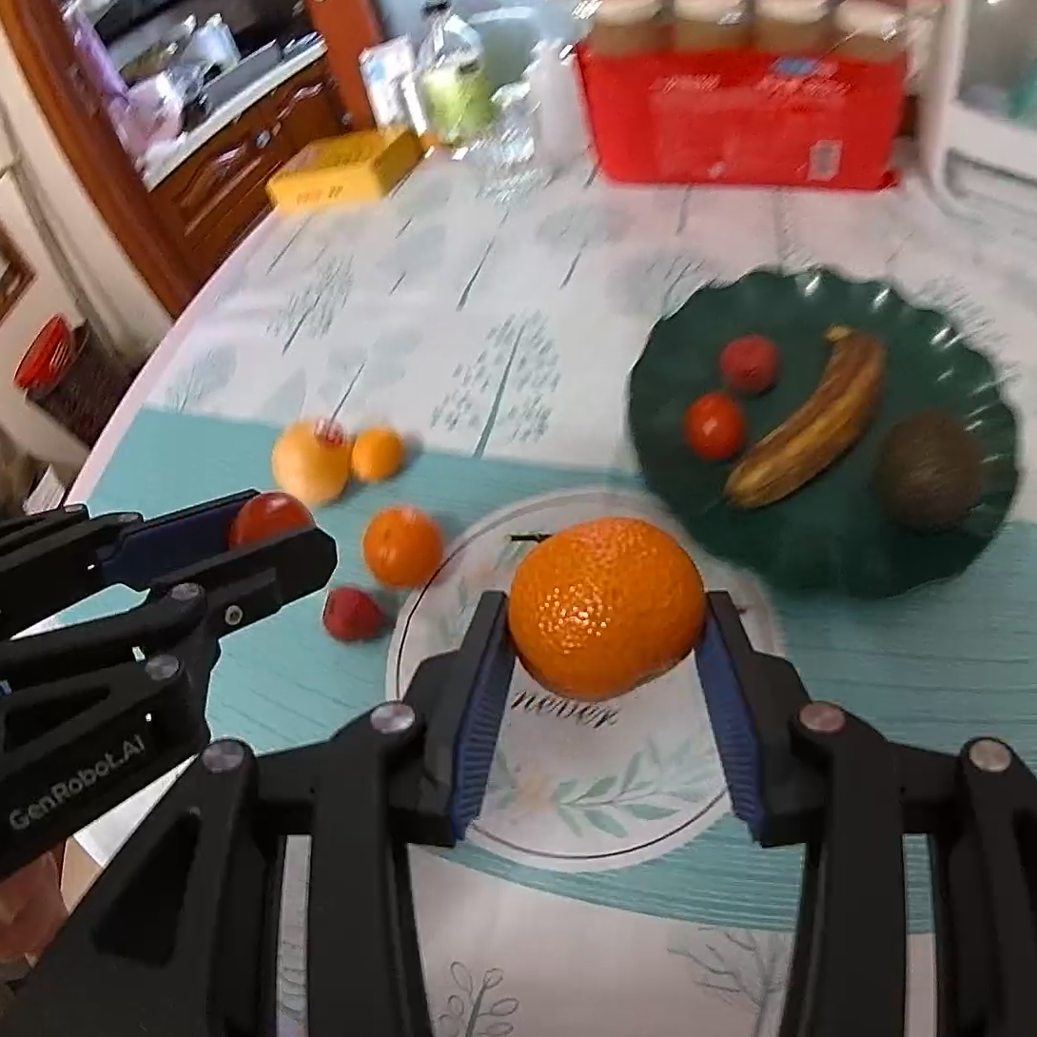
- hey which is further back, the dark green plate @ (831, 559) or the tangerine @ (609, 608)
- The dark green plate
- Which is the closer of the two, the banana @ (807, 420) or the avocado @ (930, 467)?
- The avocado
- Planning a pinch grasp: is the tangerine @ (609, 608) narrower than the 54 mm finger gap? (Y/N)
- Y
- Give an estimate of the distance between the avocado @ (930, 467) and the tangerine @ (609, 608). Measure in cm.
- About 21.7 cm
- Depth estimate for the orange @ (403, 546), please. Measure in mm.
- About 291 mm
